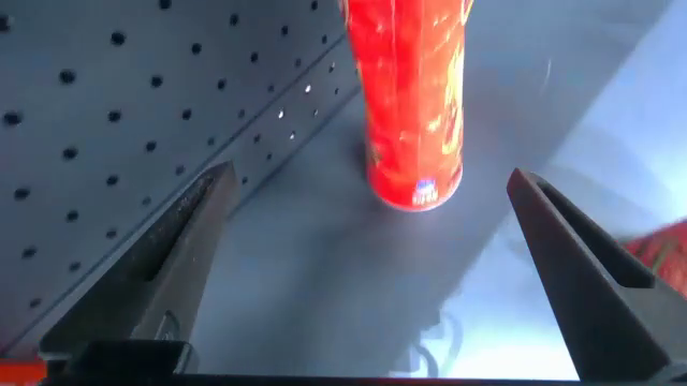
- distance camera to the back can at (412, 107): 16.7cm
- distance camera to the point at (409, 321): 21.0cm
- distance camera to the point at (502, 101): 28.0cm
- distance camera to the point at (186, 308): 8.9cm
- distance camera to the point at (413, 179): 20.9cm
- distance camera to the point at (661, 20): 31.0cm
